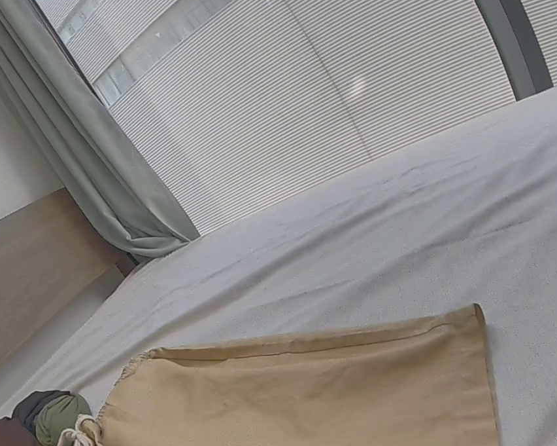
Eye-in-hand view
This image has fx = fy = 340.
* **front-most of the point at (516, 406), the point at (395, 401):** The point at (516, 406)
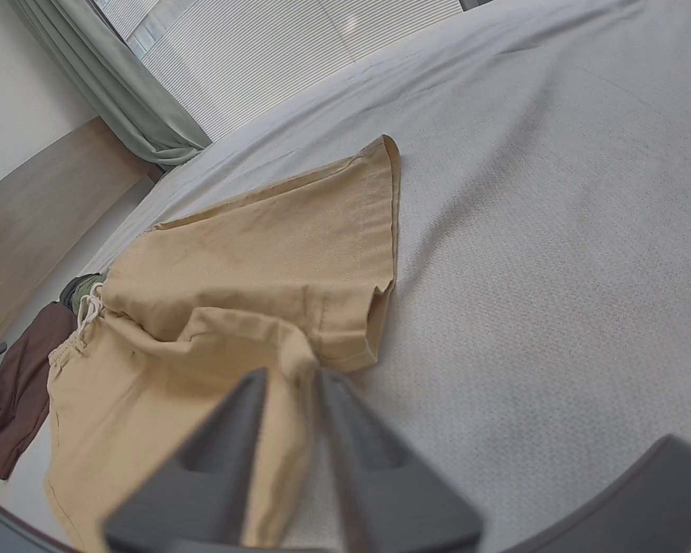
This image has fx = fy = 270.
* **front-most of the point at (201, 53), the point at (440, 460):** The point at (440, 460)
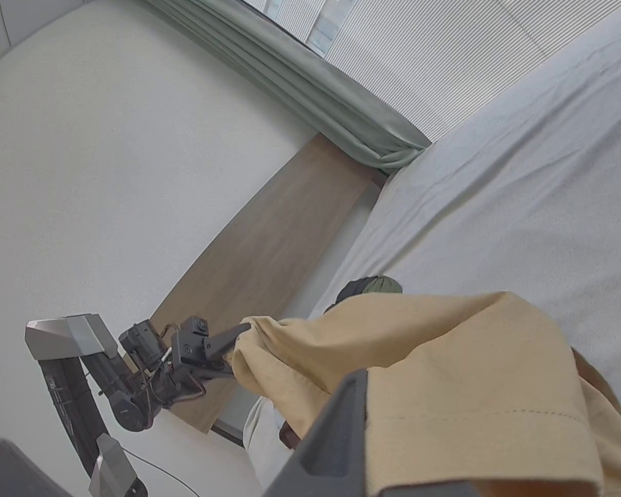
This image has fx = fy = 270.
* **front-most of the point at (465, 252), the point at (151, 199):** The point at (465, 252)
